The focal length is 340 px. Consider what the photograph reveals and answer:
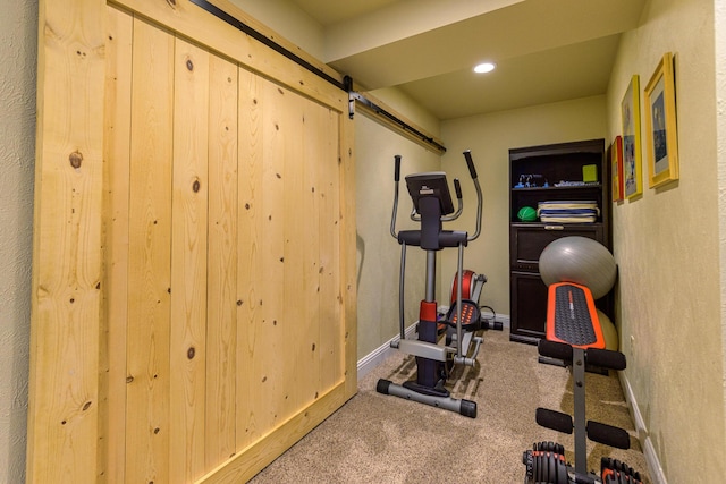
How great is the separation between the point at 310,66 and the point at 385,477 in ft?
7.16

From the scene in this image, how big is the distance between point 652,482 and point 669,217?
1215 millimetres

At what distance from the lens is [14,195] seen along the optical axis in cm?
96

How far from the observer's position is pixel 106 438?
43.5 inches

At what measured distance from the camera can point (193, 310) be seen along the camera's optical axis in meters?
1.36

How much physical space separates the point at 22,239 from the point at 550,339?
2.14 m

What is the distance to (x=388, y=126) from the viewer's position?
3012mm

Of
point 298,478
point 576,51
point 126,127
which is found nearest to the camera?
point 126,127

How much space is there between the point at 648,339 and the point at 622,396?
0.92 meters

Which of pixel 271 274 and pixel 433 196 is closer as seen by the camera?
pixel 271 274

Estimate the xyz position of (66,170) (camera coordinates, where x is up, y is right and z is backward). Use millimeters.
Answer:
(207, -860, -975)

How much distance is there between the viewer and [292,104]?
1817mm

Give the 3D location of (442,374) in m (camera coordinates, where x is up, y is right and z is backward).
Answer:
(-0.98, 0.59, -2.47)

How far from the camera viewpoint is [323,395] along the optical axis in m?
2.08

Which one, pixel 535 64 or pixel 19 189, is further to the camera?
pixel 535 64

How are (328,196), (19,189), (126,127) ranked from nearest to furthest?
1. (19,189)
2. (126,127)
3. (328,196)

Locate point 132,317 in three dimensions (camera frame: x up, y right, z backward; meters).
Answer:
(-0.26, -0.80, -1.17)

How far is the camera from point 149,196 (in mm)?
1209

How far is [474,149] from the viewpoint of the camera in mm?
4062

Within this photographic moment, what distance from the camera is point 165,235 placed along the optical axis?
1258 millimetres

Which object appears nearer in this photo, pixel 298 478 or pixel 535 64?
pixel 298 478

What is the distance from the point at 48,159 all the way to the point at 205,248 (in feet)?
1.88

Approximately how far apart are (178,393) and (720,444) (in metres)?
1.73
